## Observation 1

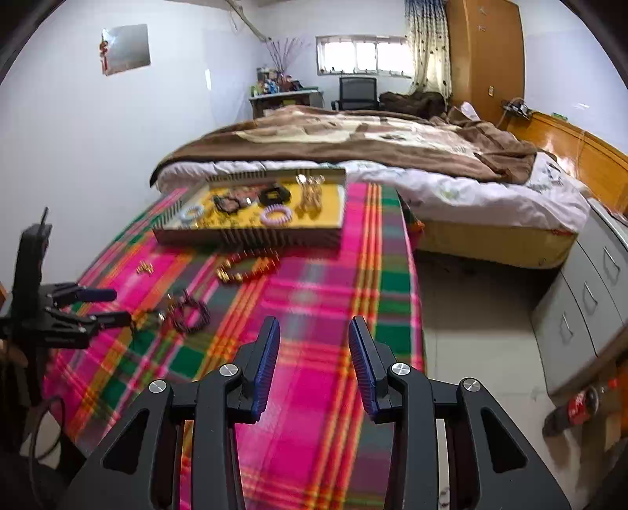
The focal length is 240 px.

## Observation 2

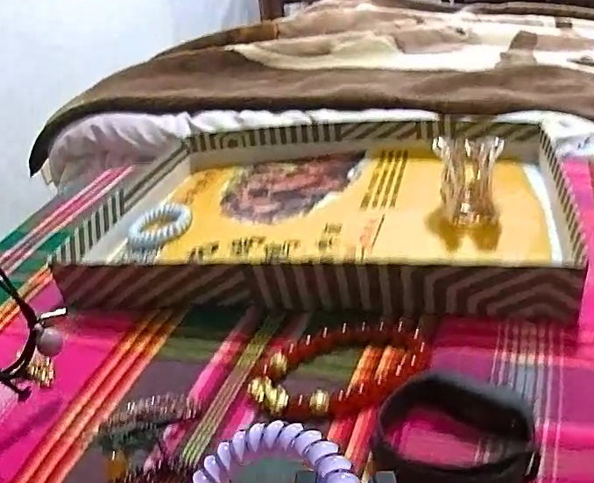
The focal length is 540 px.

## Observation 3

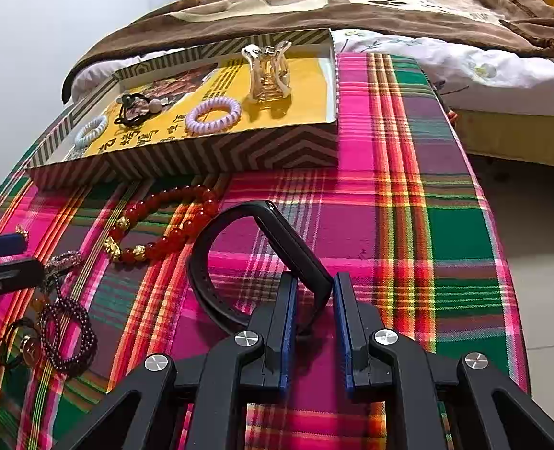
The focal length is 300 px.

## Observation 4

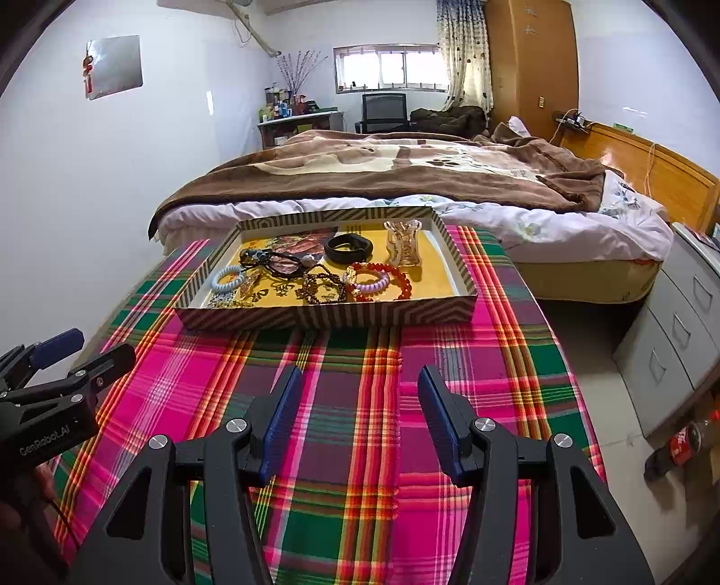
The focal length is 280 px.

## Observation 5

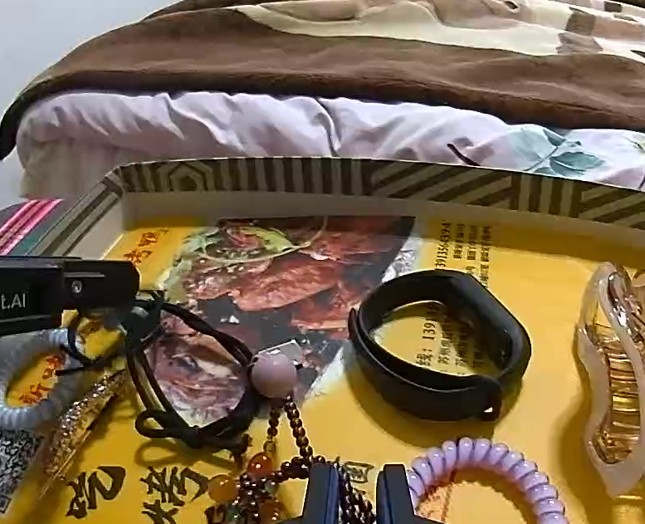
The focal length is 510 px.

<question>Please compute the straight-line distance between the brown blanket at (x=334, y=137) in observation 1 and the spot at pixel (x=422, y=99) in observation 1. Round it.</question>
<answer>Approximately 172 centimetres.</answer>
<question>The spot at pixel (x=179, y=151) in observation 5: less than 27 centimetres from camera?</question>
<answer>Nope.</answer>
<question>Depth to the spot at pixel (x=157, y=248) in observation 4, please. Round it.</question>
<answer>Approximately 131 centimetres.</answer>
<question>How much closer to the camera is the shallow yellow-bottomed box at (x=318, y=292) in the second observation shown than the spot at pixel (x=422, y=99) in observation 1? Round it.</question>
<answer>156 centimetres.</answer>
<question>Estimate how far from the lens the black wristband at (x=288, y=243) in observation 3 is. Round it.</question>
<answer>Approximately 12 centimetres.</answer>
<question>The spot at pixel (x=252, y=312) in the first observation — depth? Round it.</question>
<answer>Approximately 25 centimetres.</answer>
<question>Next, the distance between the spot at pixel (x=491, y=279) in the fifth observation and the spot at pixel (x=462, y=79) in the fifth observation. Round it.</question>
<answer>Approximately 43 centimetres.</answer>
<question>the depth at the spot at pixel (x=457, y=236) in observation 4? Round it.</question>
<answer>Approximately 40 centimetres.</answer>
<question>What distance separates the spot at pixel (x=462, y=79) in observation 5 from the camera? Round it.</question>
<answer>Approximately 57 centimetres.</answer>
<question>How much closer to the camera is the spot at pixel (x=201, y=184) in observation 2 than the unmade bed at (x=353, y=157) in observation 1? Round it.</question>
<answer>28 centimetres.</answer>
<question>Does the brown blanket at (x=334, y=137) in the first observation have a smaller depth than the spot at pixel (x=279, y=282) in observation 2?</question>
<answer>Nope.</answer>
